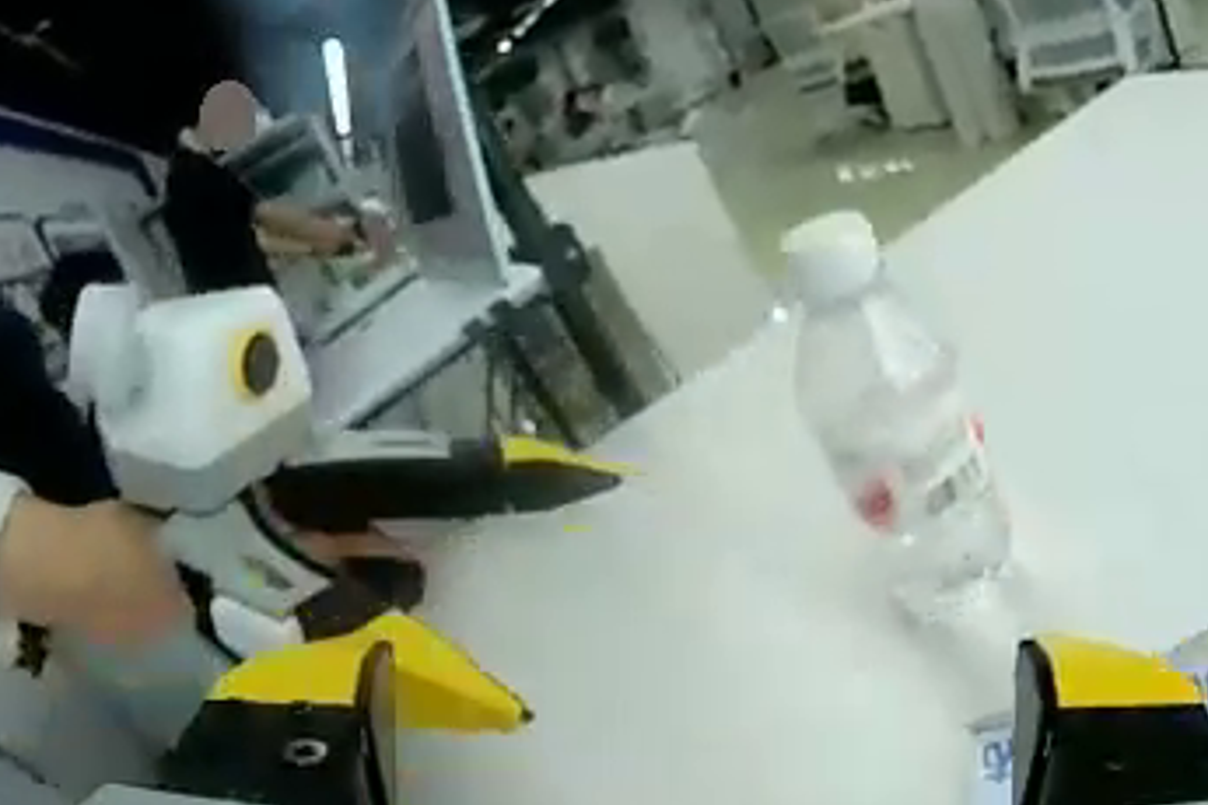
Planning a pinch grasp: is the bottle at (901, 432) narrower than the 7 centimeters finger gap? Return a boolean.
True

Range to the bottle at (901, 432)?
Approx. 24.0 centimeters

